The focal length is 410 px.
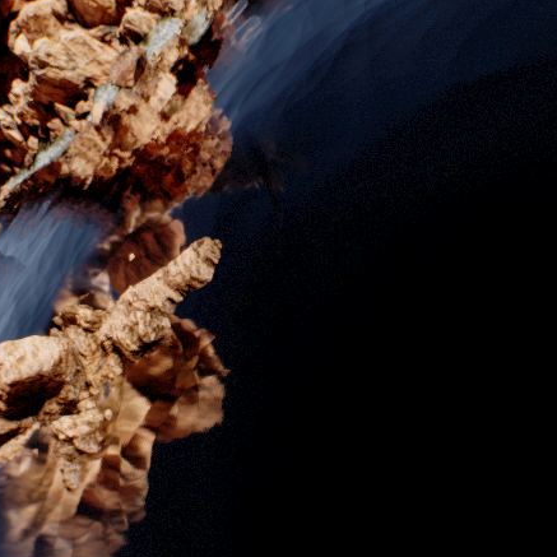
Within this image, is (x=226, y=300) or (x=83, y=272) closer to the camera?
(x=226, y=300)

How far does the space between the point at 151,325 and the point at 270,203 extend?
608cm

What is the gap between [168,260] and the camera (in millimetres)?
17267

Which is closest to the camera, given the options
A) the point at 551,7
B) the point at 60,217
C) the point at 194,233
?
the point at 551,7

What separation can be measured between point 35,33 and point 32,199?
16427 millimetres

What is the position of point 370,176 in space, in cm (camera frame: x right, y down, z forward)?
(269, -293, 1197)

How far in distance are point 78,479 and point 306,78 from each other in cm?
1748

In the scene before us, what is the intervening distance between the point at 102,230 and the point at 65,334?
315 inches

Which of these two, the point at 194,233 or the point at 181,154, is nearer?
the point at 194,233

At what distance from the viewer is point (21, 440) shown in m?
17.4

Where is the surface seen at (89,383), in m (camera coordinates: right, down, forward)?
(-7.45, 4.18, 16.22)

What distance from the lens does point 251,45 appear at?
948 inches

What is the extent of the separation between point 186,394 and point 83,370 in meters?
7.12

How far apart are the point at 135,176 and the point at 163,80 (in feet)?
38.1

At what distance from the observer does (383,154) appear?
12118 mm

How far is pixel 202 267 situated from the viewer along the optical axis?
1479 cm

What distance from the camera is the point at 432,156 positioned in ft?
35.5

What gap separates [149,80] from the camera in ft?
117

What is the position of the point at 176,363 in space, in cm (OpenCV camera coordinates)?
(-330, 282, 1328)

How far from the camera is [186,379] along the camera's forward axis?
1255cm

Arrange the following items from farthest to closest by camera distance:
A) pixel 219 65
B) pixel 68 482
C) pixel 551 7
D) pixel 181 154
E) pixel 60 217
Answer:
pixel 60 217 > pixel 219 65 > pixel 181 154 > pixel 68 482 > pixel 551 7

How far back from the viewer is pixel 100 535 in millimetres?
11369

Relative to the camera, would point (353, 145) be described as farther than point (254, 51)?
No
